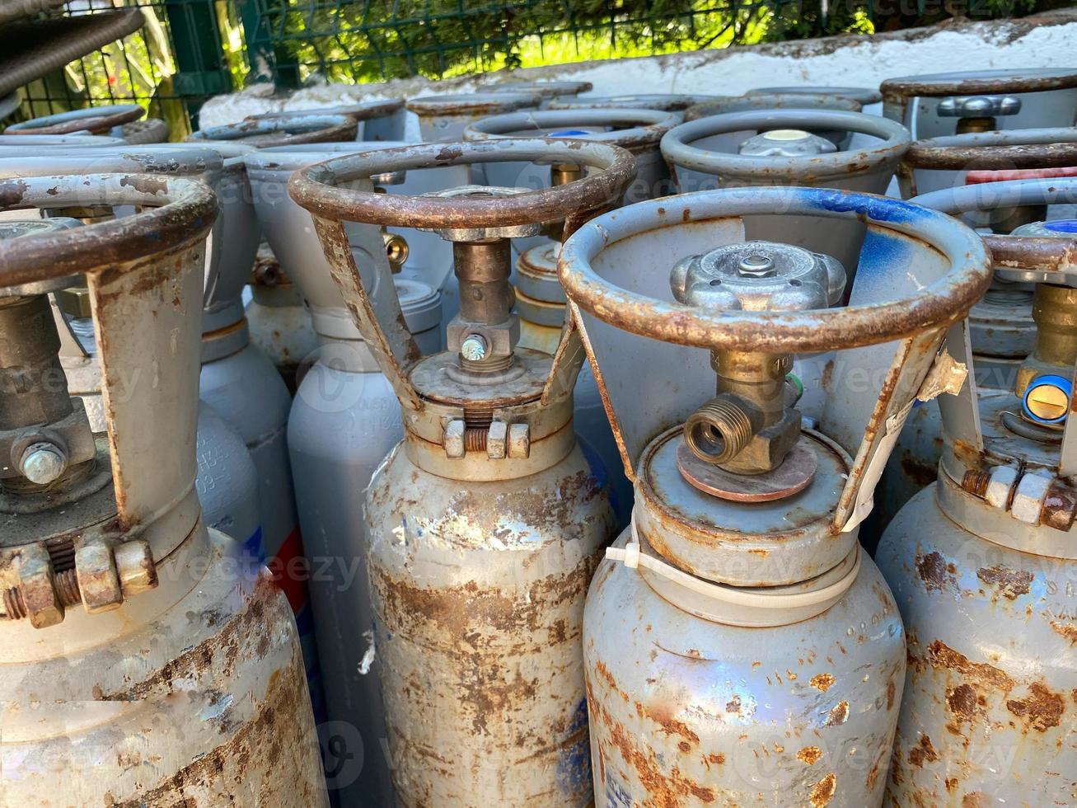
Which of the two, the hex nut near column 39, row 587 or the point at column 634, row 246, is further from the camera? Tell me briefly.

It would be the point at column 634, row 246.

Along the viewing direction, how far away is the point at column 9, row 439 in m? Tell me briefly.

The camera is 0.397 m from the point at column 9, row 439.

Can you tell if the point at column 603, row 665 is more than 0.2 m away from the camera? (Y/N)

Y

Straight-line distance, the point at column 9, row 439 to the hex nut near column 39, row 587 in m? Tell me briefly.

My estimate is 0.050 m.

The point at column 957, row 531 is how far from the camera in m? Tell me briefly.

Approximately 0.440 m.

